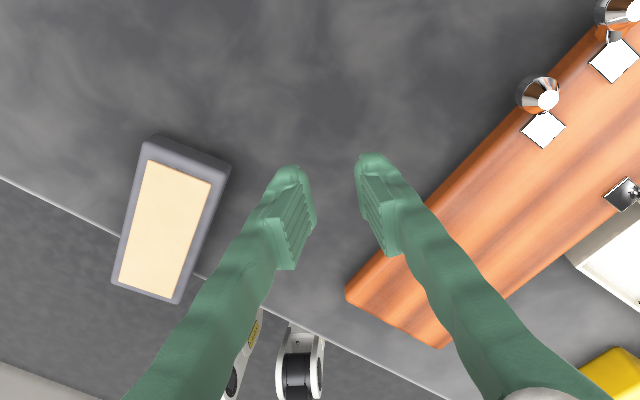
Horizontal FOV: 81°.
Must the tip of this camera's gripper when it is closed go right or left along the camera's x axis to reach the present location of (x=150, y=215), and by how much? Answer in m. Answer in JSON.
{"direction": "left", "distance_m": 0.131}

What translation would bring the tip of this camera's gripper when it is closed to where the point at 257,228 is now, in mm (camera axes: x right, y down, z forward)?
(-30, 15, -37)

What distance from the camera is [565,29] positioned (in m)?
0.231

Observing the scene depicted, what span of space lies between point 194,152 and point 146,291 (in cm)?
13.4

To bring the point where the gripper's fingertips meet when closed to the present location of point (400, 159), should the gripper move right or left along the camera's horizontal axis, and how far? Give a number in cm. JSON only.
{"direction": "right", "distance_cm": 5.2}

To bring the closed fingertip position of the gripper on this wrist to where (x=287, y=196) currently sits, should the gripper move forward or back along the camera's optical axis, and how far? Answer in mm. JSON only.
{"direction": "back", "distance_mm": 24}

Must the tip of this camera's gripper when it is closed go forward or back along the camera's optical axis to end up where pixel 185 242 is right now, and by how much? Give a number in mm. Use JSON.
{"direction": "forward", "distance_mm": 111}

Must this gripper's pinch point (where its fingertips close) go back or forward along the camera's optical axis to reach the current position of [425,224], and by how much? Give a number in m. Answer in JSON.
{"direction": "back", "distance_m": 0.056}

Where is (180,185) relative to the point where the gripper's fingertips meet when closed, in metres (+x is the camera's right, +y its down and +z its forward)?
(-0.104, -0.006, 0.087)

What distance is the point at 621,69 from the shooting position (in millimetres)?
218

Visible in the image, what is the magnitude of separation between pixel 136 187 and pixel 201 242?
0.062 m

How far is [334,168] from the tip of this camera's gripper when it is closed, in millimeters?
107

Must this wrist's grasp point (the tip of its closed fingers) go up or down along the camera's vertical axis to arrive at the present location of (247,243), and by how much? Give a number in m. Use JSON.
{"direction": "down", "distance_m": 0.020}

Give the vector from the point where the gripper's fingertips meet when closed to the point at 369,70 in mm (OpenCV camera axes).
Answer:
(25, -80, 70)

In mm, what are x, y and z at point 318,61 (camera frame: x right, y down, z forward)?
(-1, -89, 244)

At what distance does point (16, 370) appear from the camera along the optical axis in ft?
5.386

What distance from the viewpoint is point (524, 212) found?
0.886 feet

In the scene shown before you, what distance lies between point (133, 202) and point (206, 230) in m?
0.055

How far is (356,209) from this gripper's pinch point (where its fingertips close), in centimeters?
12.4

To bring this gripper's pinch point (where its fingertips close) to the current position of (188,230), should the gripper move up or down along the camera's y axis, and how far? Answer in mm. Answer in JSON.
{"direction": "down", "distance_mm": 27}
